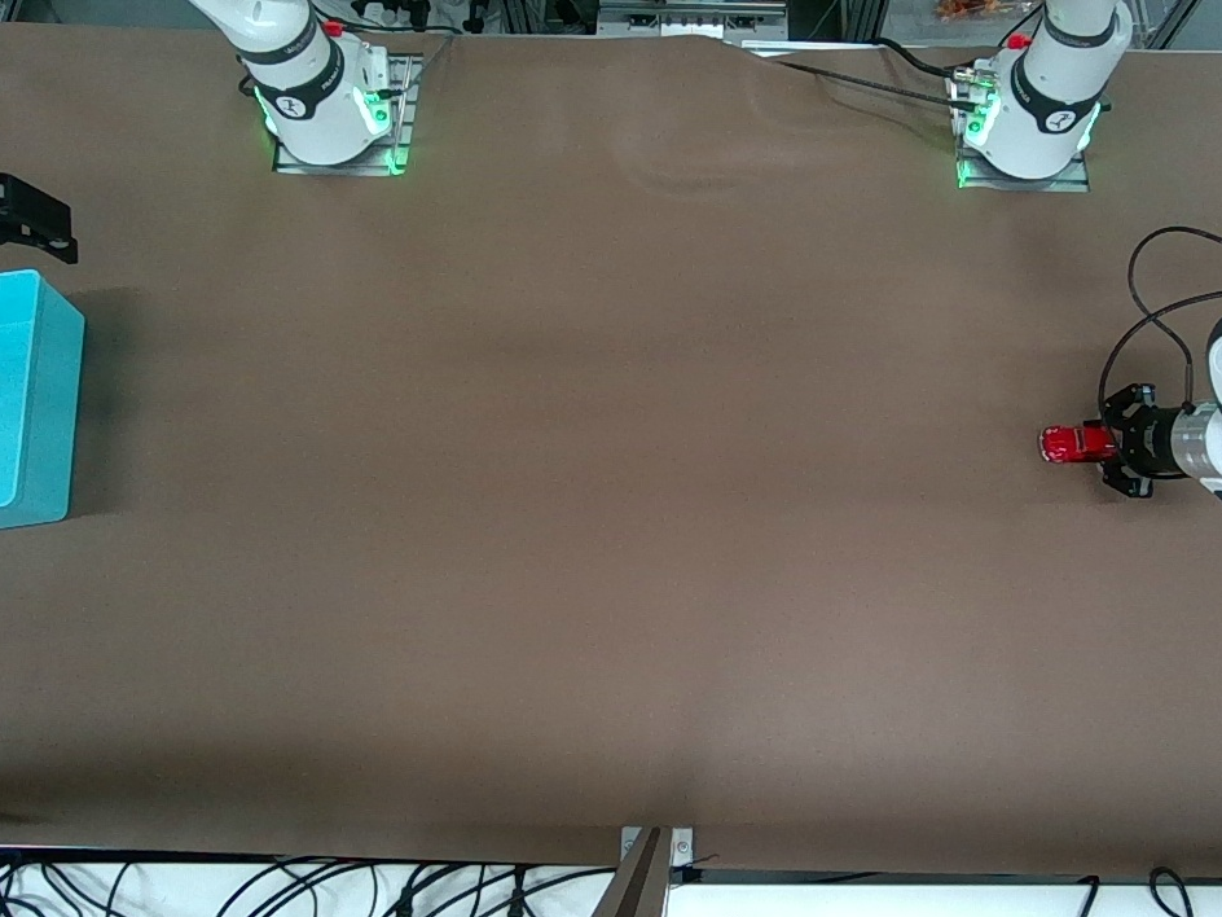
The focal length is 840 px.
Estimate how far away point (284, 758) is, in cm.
99.0
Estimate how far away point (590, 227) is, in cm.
121.7
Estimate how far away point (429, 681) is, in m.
1.018
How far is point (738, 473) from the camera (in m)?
1.104
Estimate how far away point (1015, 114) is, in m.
1.172
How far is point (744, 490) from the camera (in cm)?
110.1
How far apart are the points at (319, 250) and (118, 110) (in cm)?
42.0
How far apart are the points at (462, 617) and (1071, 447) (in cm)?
80.3
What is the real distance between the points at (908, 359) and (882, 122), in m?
0.387
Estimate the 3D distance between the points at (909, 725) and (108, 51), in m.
1.550
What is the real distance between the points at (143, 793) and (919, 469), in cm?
102.0
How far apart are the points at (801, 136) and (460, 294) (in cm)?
55.0
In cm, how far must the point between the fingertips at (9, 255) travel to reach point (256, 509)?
46.9
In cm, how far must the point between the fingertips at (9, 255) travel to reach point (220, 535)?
47.8
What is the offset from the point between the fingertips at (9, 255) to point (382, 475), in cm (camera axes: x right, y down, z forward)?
15.4, 18.1, 42.6
